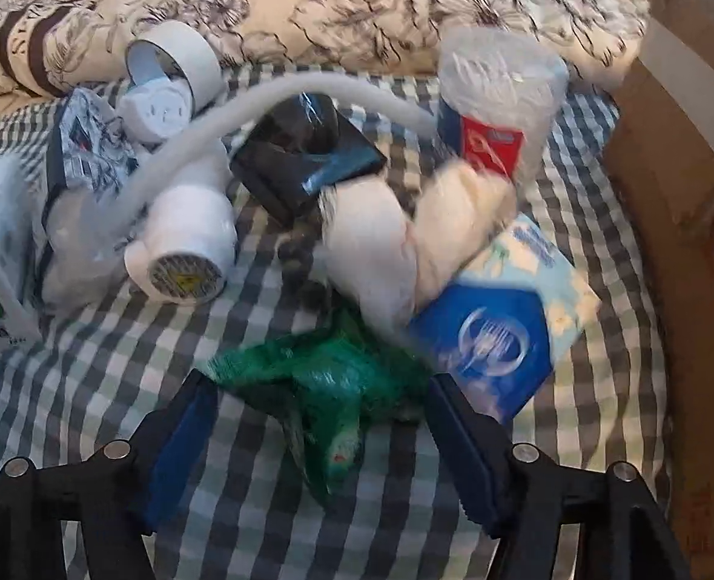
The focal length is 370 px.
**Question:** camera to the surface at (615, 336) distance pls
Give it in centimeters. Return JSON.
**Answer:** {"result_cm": 14.0}

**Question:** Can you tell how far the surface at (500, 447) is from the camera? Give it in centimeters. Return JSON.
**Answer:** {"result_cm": 7.8}

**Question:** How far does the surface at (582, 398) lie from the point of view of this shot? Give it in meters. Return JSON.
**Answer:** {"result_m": 0.128}

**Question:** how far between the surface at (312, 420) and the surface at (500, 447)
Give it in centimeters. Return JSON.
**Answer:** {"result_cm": 5.1}

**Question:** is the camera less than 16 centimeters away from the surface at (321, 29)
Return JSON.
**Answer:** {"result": false}

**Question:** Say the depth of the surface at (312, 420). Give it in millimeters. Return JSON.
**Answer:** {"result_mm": 100}

